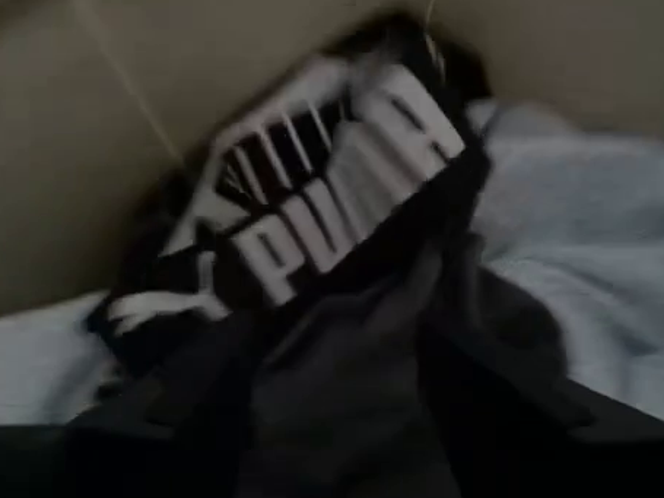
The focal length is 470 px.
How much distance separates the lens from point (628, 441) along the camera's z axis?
53mm

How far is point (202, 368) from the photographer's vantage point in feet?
0.240

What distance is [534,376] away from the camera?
2.97 inches

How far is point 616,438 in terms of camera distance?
0.056 metres

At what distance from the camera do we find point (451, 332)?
9.2cm

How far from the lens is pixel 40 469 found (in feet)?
0.111

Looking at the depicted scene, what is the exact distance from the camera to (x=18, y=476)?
34 mm

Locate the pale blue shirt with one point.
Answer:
(637, 276)

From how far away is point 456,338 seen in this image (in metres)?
0.090
